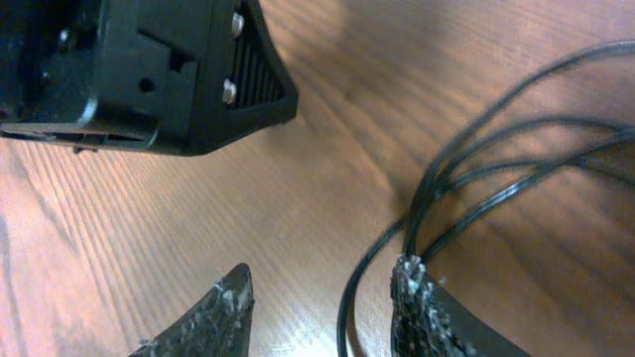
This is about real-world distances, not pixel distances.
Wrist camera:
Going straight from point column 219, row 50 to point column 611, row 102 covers 18.4 centimetres.
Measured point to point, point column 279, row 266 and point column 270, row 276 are 0.8 centimetres apart.
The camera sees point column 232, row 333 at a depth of 7.3 centimetres.
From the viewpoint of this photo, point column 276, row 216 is 19.6 centimetres away.
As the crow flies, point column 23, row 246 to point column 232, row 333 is 29.6 centimetres.
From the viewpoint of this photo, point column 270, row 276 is 18.5 centimetres away.
